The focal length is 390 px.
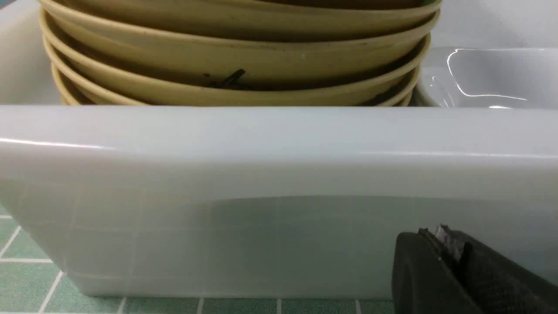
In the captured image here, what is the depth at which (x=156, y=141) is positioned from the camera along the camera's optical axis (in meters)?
0.12

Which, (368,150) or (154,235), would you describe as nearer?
(368,150)

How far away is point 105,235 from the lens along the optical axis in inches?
6.84

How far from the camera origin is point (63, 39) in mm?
165

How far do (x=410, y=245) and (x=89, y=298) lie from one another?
0.21 meters

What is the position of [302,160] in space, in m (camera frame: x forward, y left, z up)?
(0.120, -0.007, 0.000)

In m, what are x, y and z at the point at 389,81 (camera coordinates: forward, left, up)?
(0.173, -0.048, 0.035)

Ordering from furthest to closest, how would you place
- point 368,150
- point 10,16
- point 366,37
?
point 10,16
point 366,37
point 368,150

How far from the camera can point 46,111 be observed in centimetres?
13.5

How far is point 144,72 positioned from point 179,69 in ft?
0.05

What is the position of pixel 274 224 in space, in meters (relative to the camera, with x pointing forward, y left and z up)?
(0.161, 0.003, -0.026)

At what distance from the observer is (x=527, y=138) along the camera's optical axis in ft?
0.43

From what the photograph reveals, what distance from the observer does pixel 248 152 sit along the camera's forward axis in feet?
0.40

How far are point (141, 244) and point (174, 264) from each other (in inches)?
0.87

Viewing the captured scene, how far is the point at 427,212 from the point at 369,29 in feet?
0.24

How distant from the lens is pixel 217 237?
0.563 feet

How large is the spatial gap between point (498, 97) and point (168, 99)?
213 mm

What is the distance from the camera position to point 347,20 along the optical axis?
0.470 ft

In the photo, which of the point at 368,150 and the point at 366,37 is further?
the point at 366,37

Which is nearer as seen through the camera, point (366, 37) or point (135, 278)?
point (366, 37)

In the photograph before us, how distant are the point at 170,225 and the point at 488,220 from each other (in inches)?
5.02

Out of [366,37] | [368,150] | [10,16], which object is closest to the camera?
[368,150]

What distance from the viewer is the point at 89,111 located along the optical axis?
13.4 centimetres
